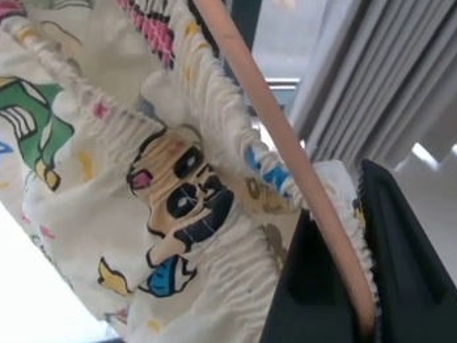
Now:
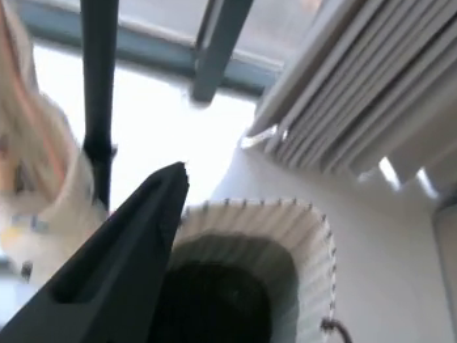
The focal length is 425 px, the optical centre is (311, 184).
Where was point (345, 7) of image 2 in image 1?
[351, 11]
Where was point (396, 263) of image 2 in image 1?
[455, 242]
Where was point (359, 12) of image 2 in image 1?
[366, 12]
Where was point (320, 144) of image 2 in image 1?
[352, 148]
